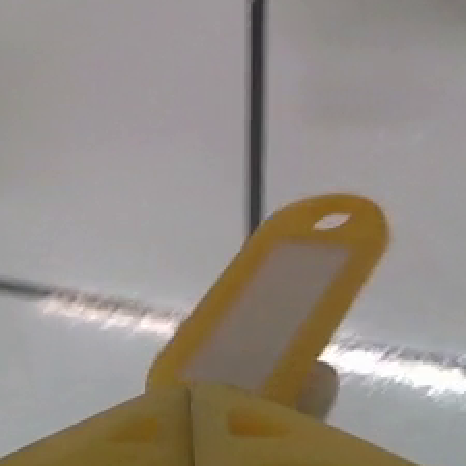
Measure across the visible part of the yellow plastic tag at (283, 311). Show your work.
Real size ~ 2.8 cm
Edge pixels: (224, 272), (329, 342)
Apparent size = sqrt((329 - 224)**2 + (342 - 272)**2) = 126 px
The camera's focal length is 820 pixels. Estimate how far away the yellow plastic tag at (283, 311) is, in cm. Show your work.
Depth = focal length * real size / apparent size = 820 * 2.8 / 126 = 18.2 cm
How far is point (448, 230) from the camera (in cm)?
16.9
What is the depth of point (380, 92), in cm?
16.9
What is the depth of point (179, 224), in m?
0.195
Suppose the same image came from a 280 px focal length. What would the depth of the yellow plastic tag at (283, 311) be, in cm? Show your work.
Depth = focal length * real size / apparent size = 280 * 2.8 / 126 = 6.2 cm
